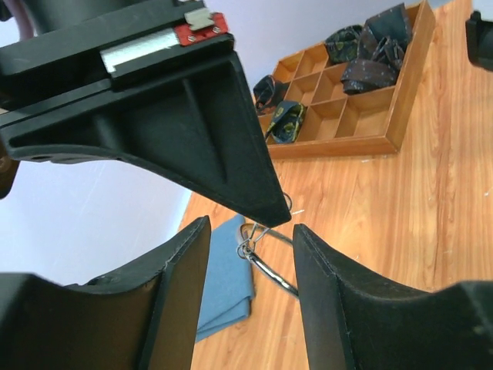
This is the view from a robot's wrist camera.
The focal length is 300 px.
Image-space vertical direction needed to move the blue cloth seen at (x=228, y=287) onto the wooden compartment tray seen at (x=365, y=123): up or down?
up

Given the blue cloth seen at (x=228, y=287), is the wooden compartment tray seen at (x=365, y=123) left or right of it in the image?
right

